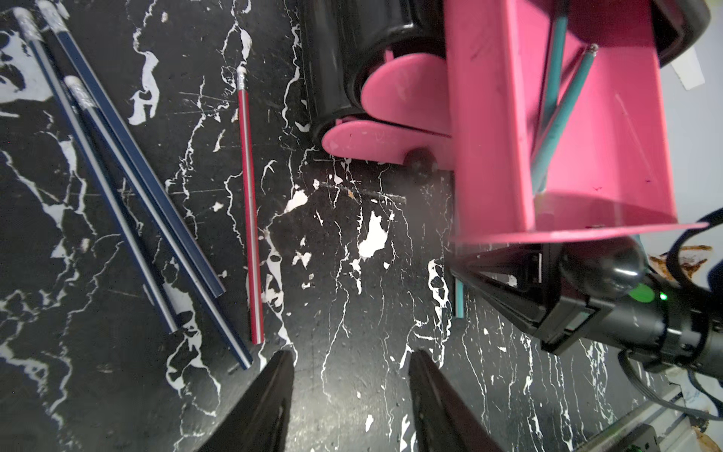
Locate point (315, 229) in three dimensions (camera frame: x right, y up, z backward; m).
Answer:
(-0.030, -0.006, -0.199)

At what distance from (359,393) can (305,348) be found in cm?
5.3

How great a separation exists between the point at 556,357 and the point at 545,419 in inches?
2.86

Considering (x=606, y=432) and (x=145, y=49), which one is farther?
(x=606, y=432)

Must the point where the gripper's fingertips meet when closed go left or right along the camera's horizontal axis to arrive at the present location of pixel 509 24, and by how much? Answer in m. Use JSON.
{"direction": "right", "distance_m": 0.047}

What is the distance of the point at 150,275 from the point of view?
0.141m

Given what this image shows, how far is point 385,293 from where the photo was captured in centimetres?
21.7

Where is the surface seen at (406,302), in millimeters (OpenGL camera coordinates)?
(47, -68, -226)

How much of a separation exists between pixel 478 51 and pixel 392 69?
1.91 inches

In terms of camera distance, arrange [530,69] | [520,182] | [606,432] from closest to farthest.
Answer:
1. [520,182]
2. [530,69]
3. [606,432]

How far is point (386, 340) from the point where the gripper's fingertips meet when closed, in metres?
0.123

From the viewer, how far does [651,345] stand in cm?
16.9

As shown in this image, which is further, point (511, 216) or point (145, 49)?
point (145, 49)

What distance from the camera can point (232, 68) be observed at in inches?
7.72

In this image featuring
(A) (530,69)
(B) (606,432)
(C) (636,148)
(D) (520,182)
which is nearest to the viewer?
(D) (520,182)

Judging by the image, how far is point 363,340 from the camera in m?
0.199

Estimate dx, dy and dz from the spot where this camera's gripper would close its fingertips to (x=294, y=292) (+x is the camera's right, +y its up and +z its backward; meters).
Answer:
(-0.043, 0.003, -0.086)

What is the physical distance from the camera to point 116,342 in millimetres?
132

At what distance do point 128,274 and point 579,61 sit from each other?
0.304 metres

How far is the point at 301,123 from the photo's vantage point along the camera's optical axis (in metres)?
0.215

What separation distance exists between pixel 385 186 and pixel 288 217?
0.327 ft

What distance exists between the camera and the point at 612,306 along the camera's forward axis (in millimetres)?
158

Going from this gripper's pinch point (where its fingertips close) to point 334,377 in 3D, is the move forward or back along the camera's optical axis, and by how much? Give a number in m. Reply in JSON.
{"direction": "forward", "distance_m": 0.087}

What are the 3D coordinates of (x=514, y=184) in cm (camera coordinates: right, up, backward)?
(4.7, 1.0, -7.3)

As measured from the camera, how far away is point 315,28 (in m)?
0.183

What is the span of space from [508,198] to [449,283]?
199 millimetres

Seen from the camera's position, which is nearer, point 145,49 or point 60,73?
point 60,73
